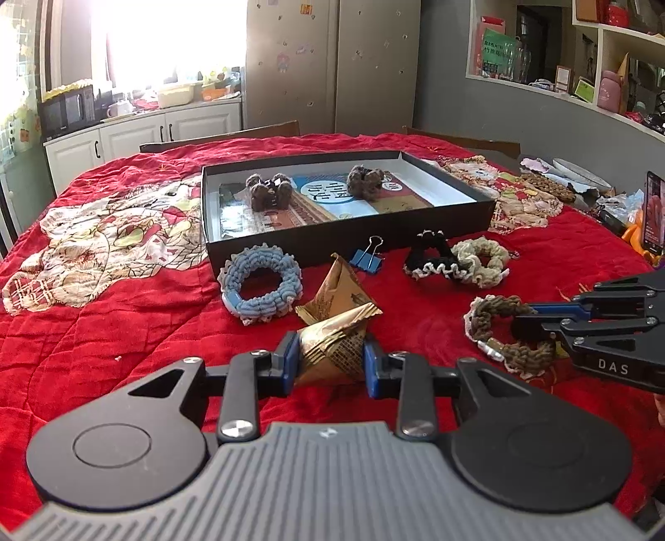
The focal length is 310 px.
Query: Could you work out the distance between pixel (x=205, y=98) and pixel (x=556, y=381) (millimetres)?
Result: It comes to 2055 millimetres.
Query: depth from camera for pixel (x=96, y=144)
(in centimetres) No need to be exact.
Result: About 138 centimetres from the camera.
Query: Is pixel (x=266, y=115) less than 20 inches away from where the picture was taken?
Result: no
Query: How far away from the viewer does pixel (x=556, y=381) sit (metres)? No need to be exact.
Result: It's roughly 0.16 metres from the lens.
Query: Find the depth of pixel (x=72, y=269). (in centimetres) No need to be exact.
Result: Maybe 25 centimetres.
